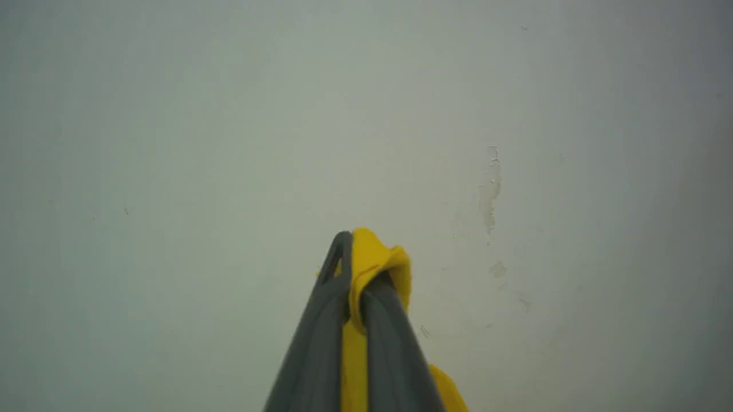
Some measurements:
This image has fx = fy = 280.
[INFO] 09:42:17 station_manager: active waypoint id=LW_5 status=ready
How far away from the viewer does the pale wall seen at column 172, row 143 sit, in cm? Leave out the unit. 28.0
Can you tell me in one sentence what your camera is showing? Two dark gripper fingers and something bright yellow and bent between them are seen against a plain pale surface with a few marks on it.
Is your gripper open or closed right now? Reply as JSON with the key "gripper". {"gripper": "closed"}
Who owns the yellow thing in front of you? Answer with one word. Unknown
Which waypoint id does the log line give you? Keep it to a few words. Waypoint id LW_5
